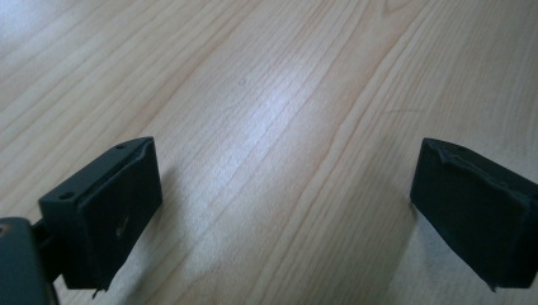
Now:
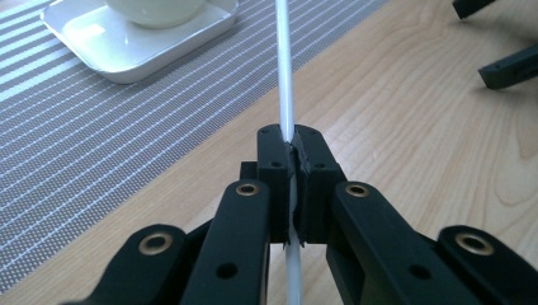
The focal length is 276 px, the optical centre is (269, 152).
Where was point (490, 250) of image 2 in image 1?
on the gripper
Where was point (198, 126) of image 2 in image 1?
out of view
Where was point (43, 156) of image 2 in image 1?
out of view
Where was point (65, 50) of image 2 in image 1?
out of view
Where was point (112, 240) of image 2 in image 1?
out of view
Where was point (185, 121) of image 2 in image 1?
out of view
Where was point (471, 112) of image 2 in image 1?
out of view
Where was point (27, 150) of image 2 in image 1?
out of view
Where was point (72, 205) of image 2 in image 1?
out of view
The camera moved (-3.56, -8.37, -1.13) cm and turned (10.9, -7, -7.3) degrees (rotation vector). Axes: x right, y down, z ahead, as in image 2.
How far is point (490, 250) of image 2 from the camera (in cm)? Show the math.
Match in image 1: it moves with the camera, so can't triangulate
Depth by eye ≈ 5.8 cm
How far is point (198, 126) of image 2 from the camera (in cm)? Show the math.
Match in image 1: out of view, so can't triangulate
Depth by eye ≈ 20.1 cm
